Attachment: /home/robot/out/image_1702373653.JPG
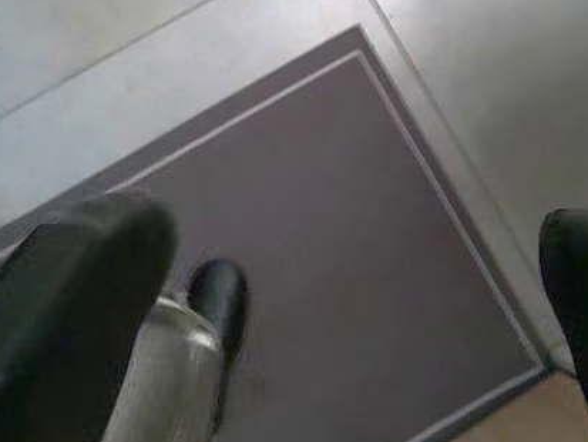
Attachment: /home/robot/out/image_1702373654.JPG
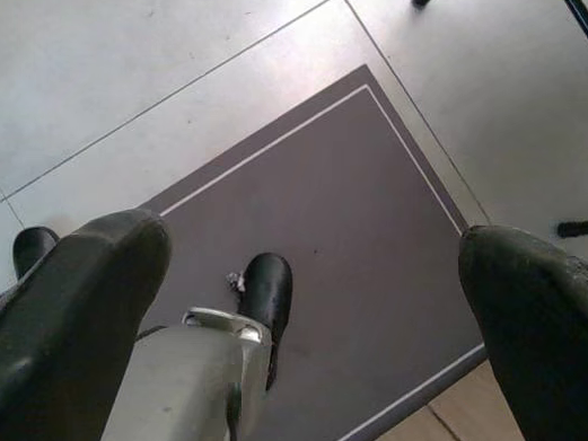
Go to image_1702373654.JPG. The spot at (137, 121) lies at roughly 25.5 in from the camera.
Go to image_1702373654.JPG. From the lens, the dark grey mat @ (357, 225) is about 26.4 in away.
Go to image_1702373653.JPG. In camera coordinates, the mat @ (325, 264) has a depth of 26.6 in.
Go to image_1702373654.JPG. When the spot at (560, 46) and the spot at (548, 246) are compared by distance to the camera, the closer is the spot at (548, 246).
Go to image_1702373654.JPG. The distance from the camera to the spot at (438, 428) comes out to 24.4 in.
